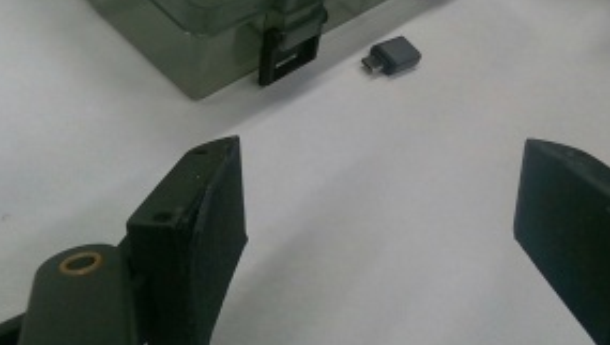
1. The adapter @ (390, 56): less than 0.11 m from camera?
No.
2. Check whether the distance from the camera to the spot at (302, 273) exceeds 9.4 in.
No.
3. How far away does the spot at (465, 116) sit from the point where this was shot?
Somewhere near 195 mm.
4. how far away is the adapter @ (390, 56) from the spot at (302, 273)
Looks like 103 mm.
